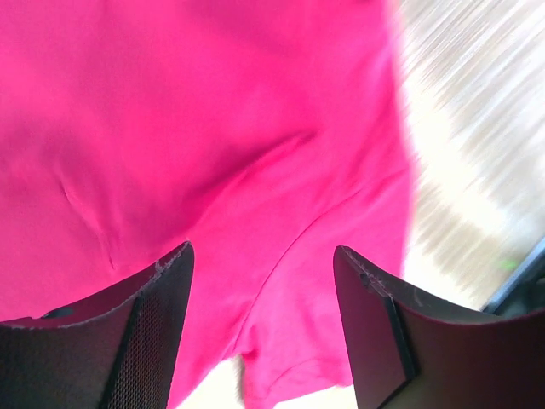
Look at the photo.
What's the extra depth of the spot at (240, 393) beyond the spot at (269, 58)?
The spot at (240, 393) is farther by 6 cm.
What distance is the spot at (525, 215) from the camera at?
The spot at (525, 215) sits about 33 cm away.
Range to the spot at (340, 197)?
It's 24 cm away.
Please compute the straight-line distance between the spot at (340, 197) and the spot at (525, 215).
My estimate is 23 cm.
Depth estimate for the spot at (22, 164), please.
Roughly 17 cm.
Let me check the distance from the spot at (432, 167) to the spot at (22, 164).
Straight line: 28 cm.
What's the z-distance of the spot at (432, 167) from the camera?
Looks like 28 cm.
Give me the depth of the spot at (387, 246).
Looks like 28 cm.
